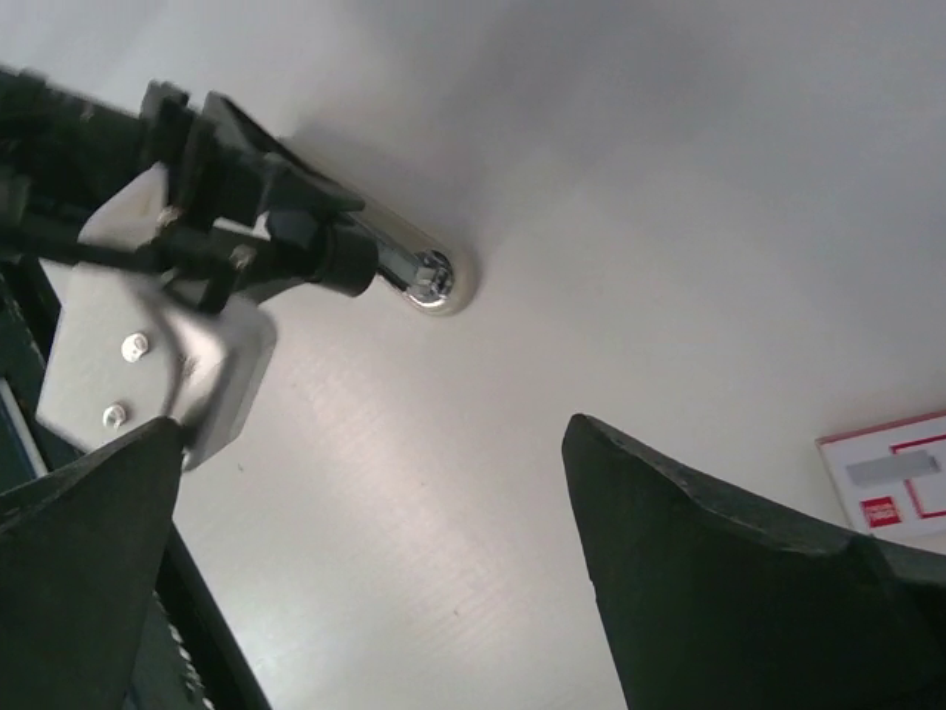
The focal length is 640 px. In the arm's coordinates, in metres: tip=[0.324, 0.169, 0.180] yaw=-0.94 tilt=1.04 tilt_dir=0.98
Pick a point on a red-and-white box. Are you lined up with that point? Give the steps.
Red-and-white box: at (915, 466)
Spot straight below the gripper: (554, 408)
Offset right in the picture ≈ 0.131 m
Offset up in the picture ≈ -0.018 m
Picture right, in the arm's axes = (cos(yaw), sin(yaw)) = (cos(-0.94), sin(-0.94)) = (0.590, -0.808)
Picture up, in the arm's axes = (-sin(yaw), cos(yaw)) = (0.808, 0.590)
Move = offset right · picture right + offset up · picture up = 0.131 · (0.590, -0.808) + (-0.018) · (0.808, 0.590) = (0.063, -0.116) m
New position = tip + move = (0.324, 0.169) + (0.063, -0.116) = (0.387, 0.053) m
Length of the move = √(0.063² + (-0.116)²) = 0.132 m
Lined up (within 0.02 m)? 0.132 ≥ 0.02, so no
